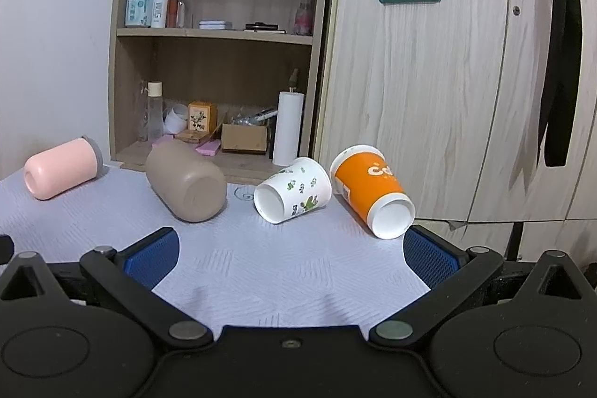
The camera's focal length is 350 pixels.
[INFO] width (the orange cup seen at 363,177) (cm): 6.8
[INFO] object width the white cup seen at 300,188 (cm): 5.8
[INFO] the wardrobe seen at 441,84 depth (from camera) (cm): 65.3
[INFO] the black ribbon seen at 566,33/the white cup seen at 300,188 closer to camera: white cup
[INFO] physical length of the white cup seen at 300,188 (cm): 9.7
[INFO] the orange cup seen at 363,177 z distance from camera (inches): 17.3
